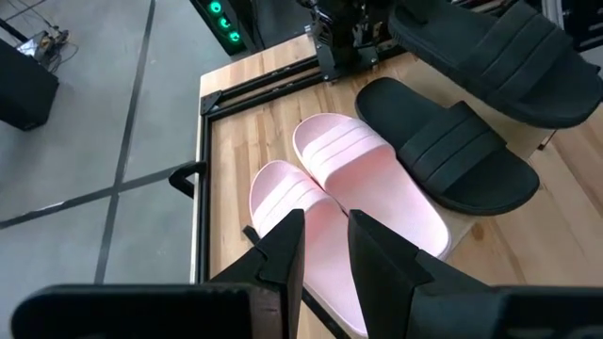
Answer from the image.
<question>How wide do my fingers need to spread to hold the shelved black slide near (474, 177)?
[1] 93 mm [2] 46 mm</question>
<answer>1</answer>
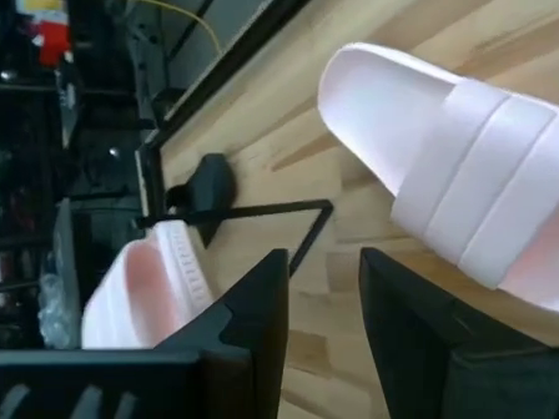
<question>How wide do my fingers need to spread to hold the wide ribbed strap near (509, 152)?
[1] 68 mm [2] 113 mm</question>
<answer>1</answer>
